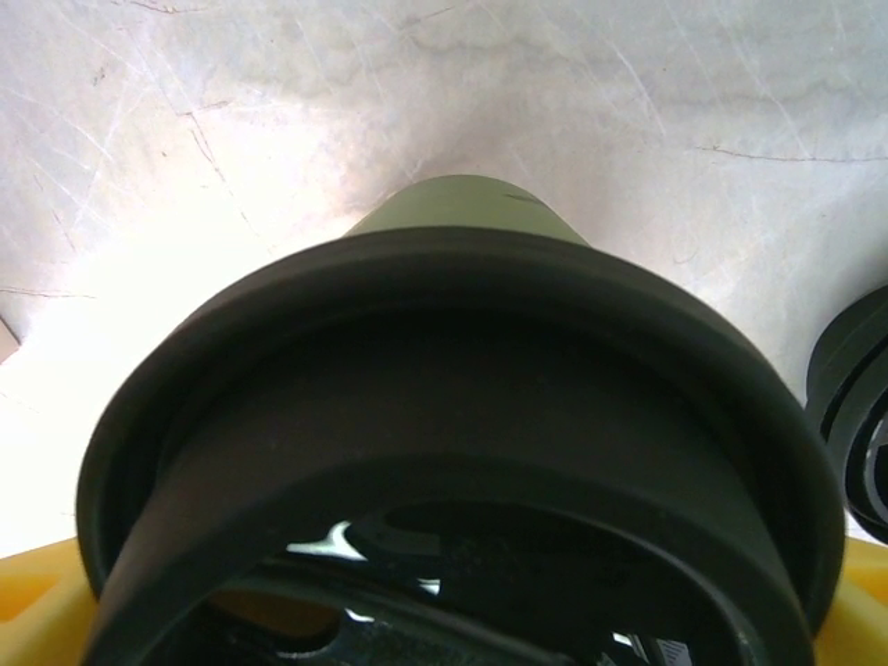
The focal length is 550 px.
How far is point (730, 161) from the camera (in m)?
0.143
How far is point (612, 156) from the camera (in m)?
0.144
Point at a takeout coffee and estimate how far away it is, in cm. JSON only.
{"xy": [458, 347], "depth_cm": 5.8}
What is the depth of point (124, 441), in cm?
6.9
